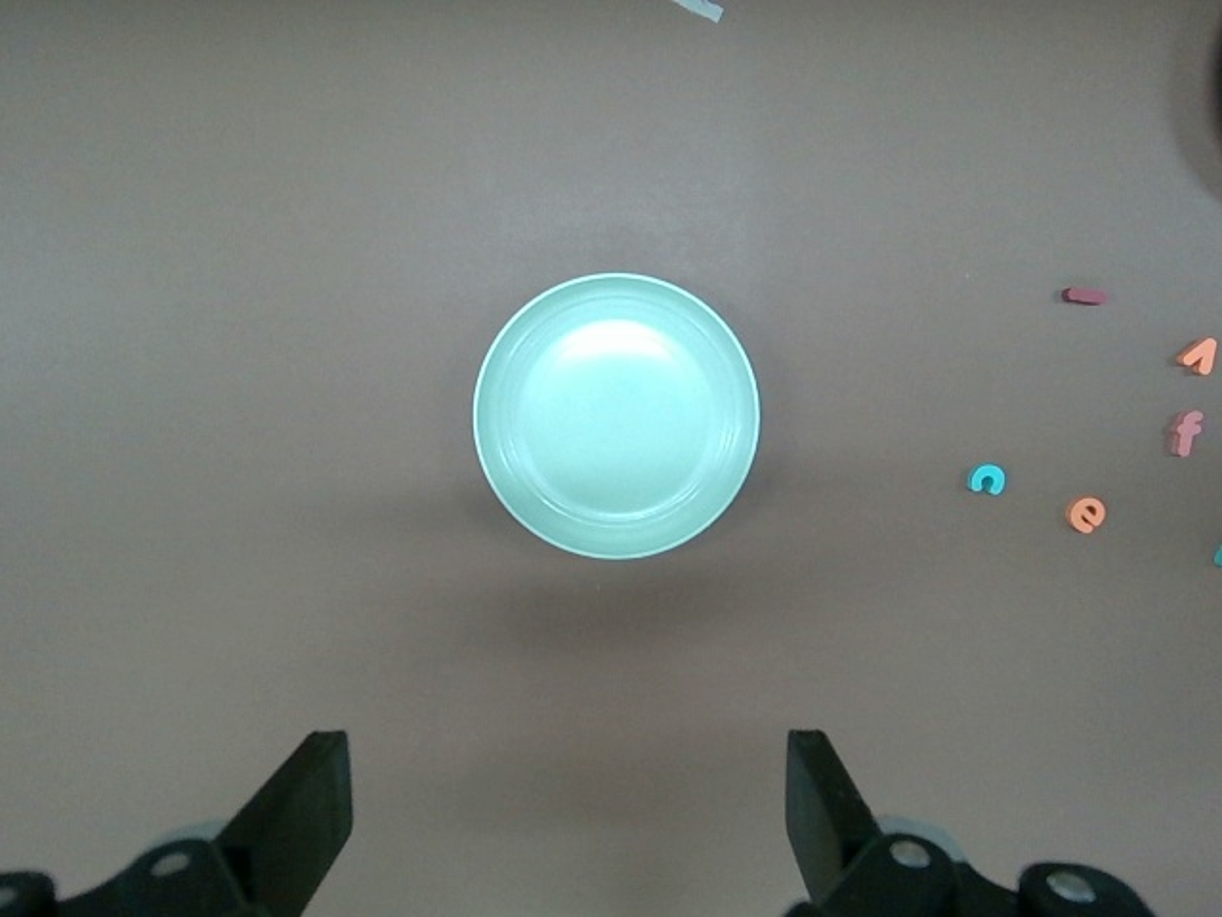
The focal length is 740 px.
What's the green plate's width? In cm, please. The span of the green plate from edge to edge is 19.8 cm.
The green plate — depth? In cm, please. Along the camera's viewing axis, the green plate is 53.0 cm out.
